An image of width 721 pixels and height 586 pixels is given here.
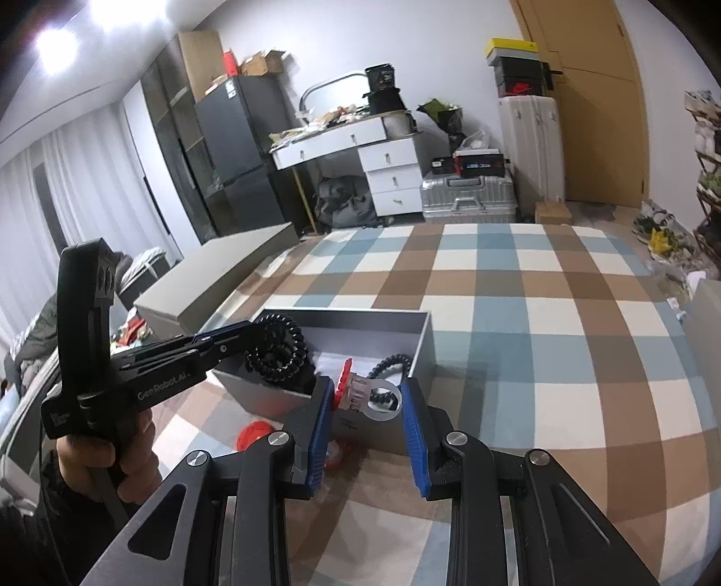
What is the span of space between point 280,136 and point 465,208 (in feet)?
4.623

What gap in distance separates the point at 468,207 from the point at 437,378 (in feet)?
3.959

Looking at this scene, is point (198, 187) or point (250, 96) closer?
point (250, 96)

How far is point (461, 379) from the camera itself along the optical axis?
0.234 m

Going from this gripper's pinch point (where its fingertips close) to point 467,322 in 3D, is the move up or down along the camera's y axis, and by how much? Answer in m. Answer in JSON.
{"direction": "up", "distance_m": 0.027}

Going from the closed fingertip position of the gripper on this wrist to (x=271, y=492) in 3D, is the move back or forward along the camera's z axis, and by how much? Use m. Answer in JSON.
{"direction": "back", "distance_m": 0.076}

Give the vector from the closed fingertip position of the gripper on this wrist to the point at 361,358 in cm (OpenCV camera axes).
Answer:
(-0.9, 0.9, 15.3)

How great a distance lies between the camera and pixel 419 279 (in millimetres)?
381

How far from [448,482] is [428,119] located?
2004mm

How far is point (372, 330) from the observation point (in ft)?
0.829

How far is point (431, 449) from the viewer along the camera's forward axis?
0.071 meters

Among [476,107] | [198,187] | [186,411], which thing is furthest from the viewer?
[198,187]

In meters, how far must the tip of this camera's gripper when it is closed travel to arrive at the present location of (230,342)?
0.110

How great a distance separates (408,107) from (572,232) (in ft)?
5.510

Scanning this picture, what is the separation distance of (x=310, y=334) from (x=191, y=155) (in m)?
2.606

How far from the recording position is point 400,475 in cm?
17.8

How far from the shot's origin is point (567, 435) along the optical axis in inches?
6.24

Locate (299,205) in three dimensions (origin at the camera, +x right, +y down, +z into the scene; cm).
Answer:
(-54.1, -83.4, 198.6)

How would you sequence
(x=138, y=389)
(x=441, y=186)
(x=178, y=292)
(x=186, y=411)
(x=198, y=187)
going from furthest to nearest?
(x=198, y=187) > (x=441, y=186) > (x=178, y=292) > (x=186, y=411) > (x=138, y=389)

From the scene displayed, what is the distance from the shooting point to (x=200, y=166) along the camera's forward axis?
6.195 ft

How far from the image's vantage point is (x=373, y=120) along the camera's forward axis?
128.2cm

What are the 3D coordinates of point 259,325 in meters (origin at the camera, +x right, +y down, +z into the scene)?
(-0.084, 0.009, 0.200)

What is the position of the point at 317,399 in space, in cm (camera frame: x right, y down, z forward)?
(-1.9, 3.2, 9.9)

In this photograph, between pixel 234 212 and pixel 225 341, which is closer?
pixel 225 341

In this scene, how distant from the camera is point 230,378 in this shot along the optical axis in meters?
0.214

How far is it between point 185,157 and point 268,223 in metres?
1.183

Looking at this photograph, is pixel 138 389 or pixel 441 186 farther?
pixel 441 186
